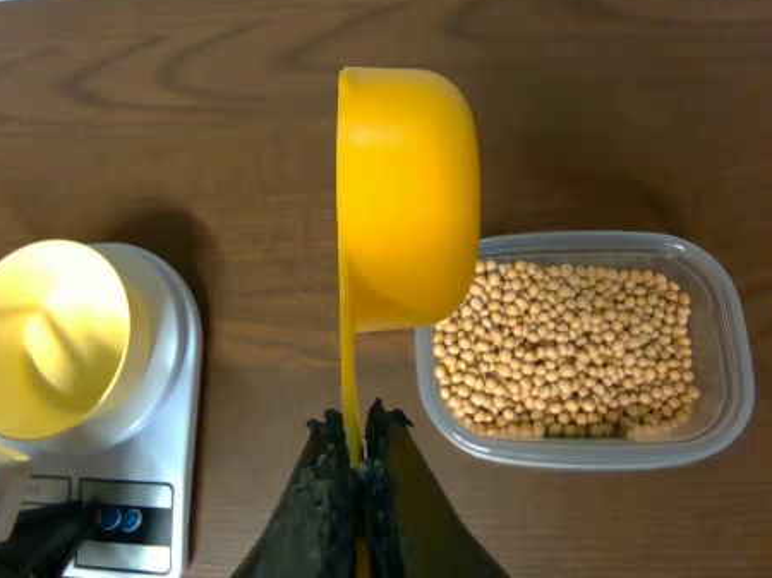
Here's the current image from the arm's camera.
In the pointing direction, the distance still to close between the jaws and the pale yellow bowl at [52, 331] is twenty-five centimetres.
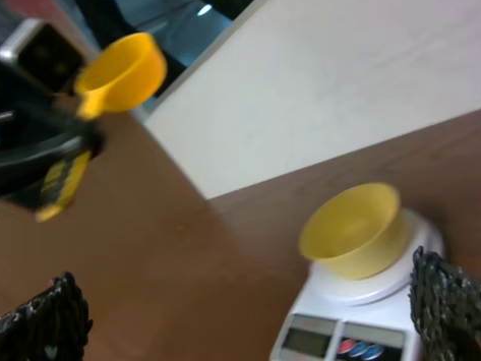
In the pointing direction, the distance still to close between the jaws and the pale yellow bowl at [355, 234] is twenty-six centimetres.
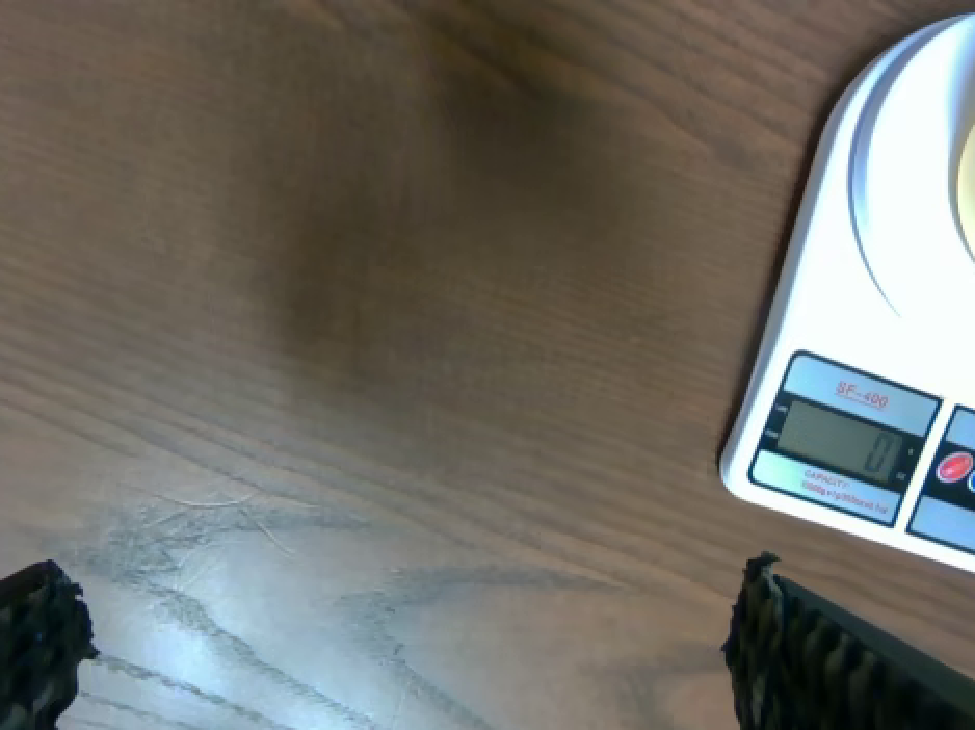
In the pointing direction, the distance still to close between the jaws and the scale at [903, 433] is sixteen centimetres.
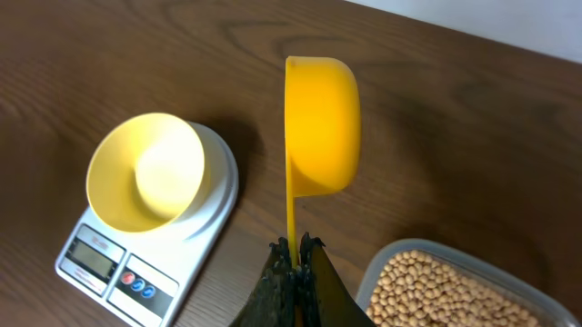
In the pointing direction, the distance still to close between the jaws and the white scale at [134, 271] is sixteen centimetres.
